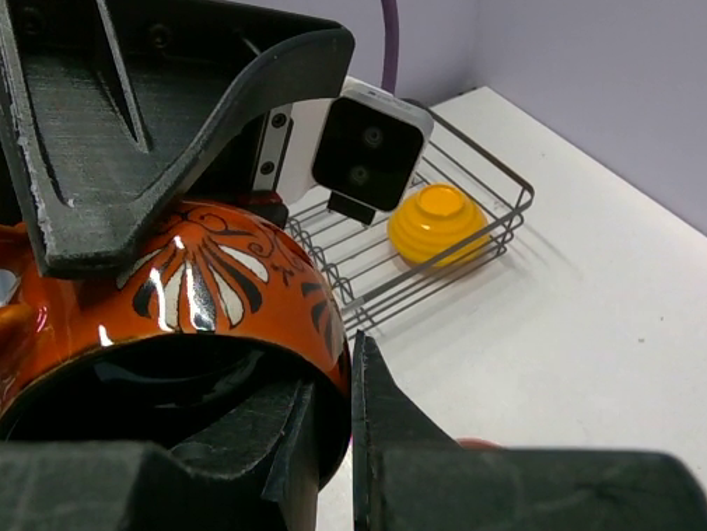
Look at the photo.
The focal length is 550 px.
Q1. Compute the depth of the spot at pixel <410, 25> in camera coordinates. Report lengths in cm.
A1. 85.9 cm.

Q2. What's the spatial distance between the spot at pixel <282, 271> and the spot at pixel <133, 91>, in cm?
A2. 5.4 cm.

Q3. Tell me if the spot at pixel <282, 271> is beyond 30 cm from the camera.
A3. No.

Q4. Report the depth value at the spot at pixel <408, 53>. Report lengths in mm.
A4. 888 mm.

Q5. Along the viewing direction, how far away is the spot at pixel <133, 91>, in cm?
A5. 12.6 cm.

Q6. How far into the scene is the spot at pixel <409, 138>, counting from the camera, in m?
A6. 0.227 m.

